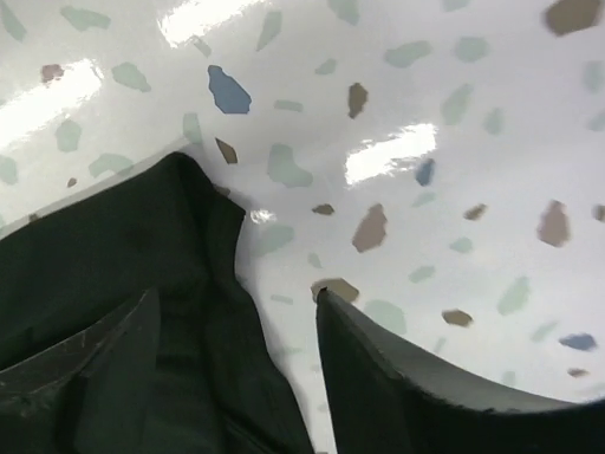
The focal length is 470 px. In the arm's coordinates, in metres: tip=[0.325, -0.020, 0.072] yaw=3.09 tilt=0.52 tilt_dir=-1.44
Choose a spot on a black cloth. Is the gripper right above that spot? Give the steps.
Black cloth: at (220, 451)
Spot straight below the gripper: (251, 240)
Offset right in the picture ≈ -0.015 m
Offset up in the picture ≈ -0.121 m
Picture right, in the arm's axes = (cos(yaw), sin(yaw)) = (cos(3.09), sin(3.09)) = (-0.999, 0.052)
Picture up, in the arm's axes = (-sin(yaw), cos(yaw)) = (-0.052, -0.999)
Move = offset right * picture right + offset up * picture up = -0.015 * (-0.999, 0.052) + (-0.121) * (-0.052, -0.999) = (0.021, 0.120) m
Goal = tip + move = (0.325, -0.020) + (0.021, 0.120) = (0.346, 0.100) m
Length of the move = sqrt(0.021^2 + 0.120^2) = 0.122 m
Lined up (within 0.02 m)? 0.122 >= 0.02, so no
